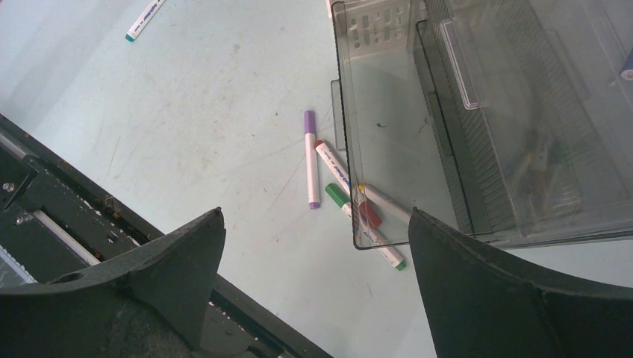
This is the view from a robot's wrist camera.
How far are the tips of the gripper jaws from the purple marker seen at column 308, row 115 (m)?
0.269

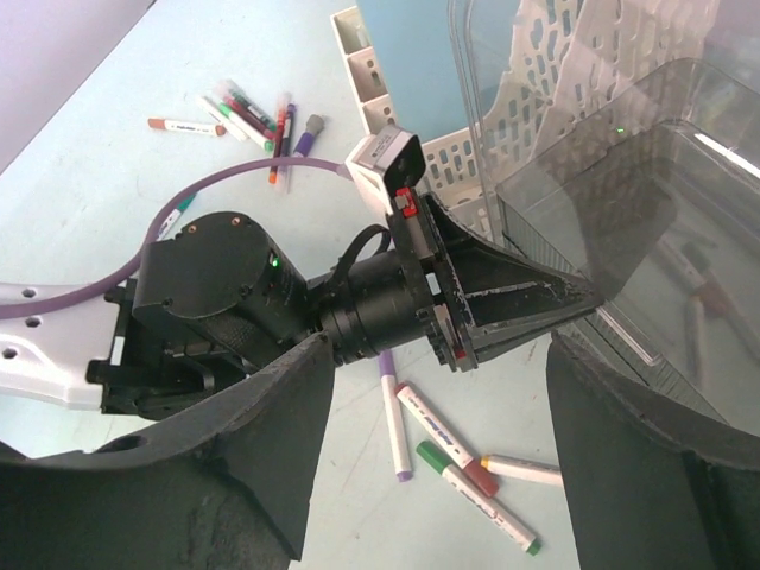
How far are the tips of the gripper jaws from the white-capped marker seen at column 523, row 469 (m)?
0.295

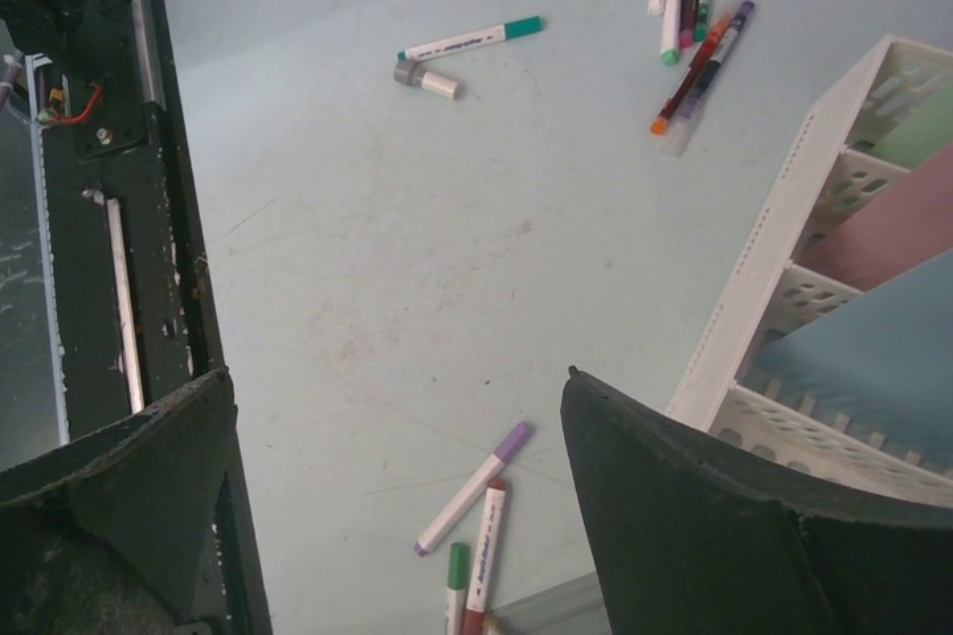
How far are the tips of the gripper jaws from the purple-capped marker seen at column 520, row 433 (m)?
0.296

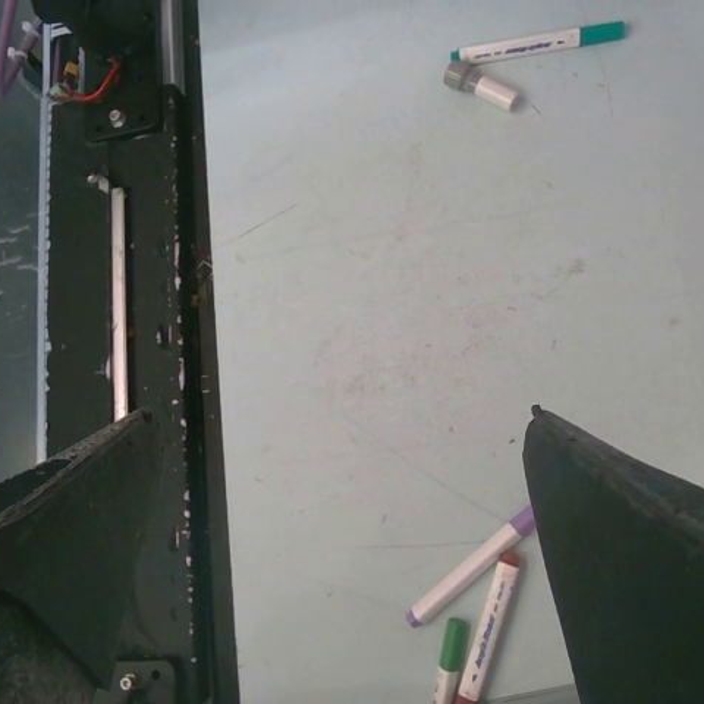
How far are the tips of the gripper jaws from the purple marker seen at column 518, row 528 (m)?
0.294

